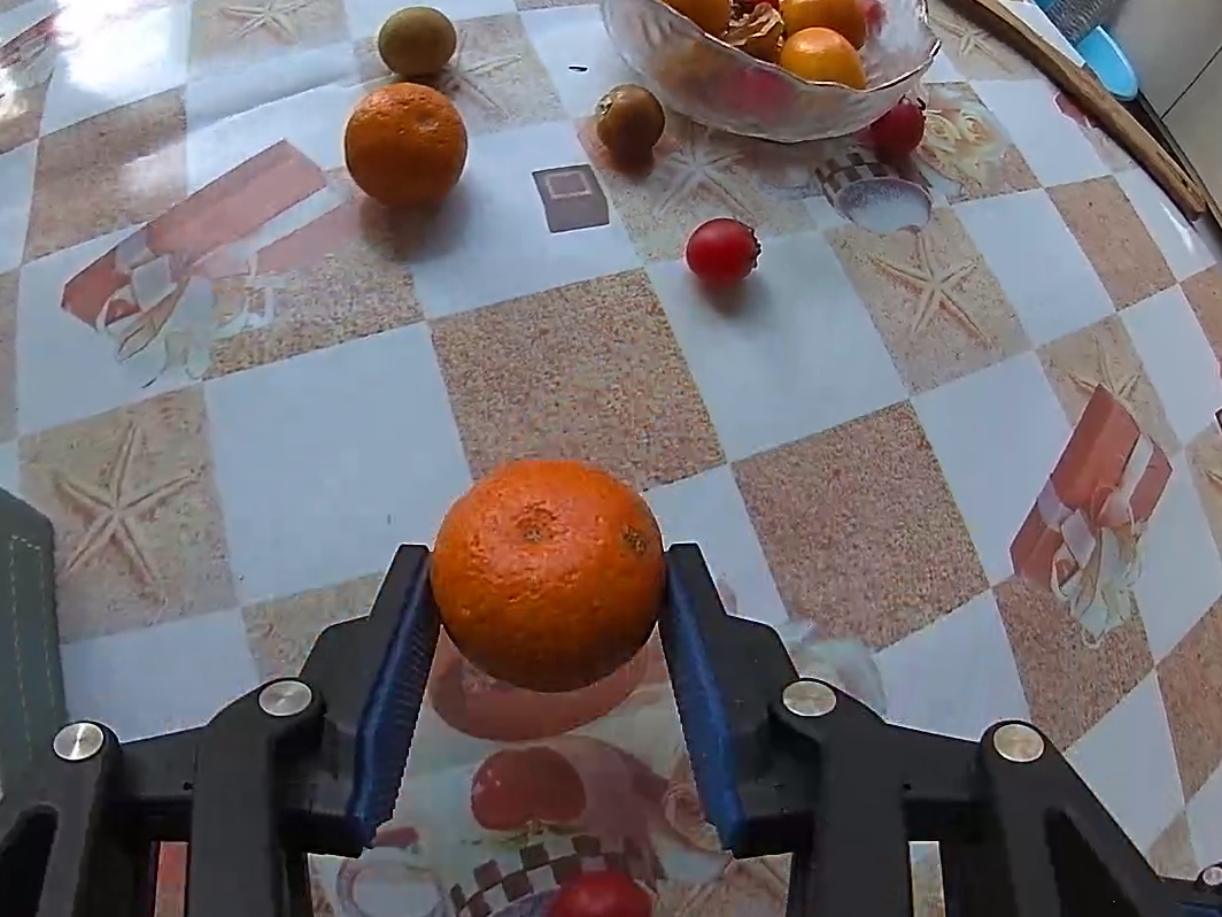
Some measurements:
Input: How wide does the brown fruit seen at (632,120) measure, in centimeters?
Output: About 2.3 centimeters.
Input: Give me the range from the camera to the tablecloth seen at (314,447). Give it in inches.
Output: About 7.0 inches.
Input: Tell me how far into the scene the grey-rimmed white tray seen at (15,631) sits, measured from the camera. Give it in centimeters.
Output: About 12.7 centimeters.
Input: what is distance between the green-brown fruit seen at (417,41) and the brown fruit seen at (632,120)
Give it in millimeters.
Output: About 78 millimeters.
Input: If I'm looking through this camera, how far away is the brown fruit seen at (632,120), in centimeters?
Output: About 21.2 centimeters.
